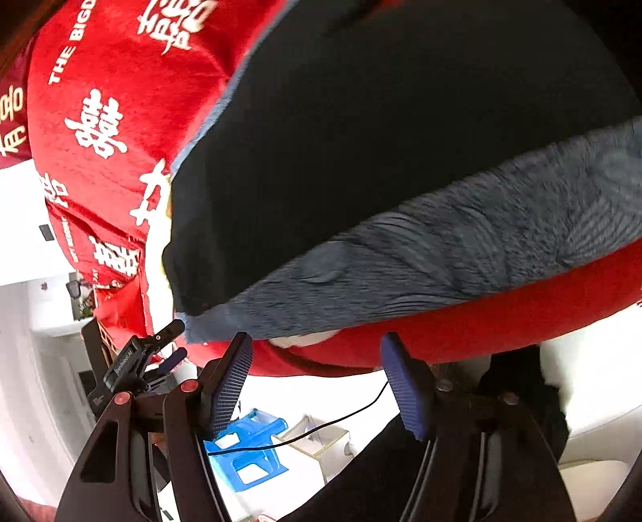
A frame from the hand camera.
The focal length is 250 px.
Tell me the distance from the camera to the surface at <485, 258>. 82 millimetres
What's the camera depth reading for the surface at <219, 227>? 226 millimetres
Quick one: how much further out is the surface at <421, 333> than the surface at <381, 174>? 29 millimetres
Which object, the surface at <108, 192> or the surface at <283, 304>, has more distance to the camera? The surface at <108, 192>
What's the distance to the surface at <489, 402> from the camera position? 61 millimetres
